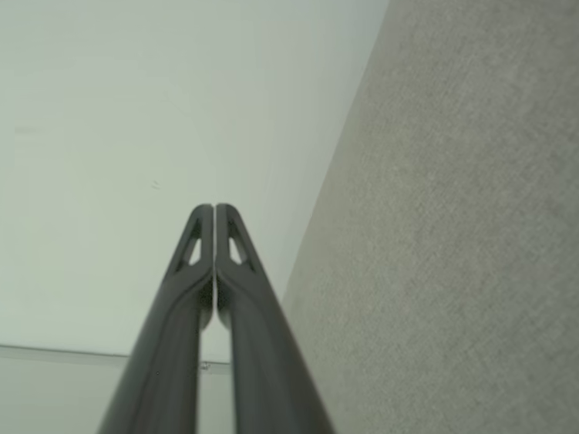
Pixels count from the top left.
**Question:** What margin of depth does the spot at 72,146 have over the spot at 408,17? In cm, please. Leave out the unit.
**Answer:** 31.4

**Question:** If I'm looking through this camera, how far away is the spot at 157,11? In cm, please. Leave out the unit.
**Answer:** 51.4

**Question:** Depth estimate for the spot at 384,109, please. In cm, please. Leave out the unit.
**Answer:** 33.9

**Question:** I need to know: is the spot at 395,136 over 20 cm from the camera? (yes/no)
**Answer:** yes

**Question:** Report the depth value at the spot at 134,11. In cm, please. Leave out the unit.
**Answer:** 51.0

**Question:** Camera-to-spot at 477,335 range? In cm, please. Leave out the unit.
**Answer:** 21.7

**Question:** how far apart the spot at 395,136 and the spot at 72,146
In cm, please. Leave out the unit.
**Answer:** 58.1

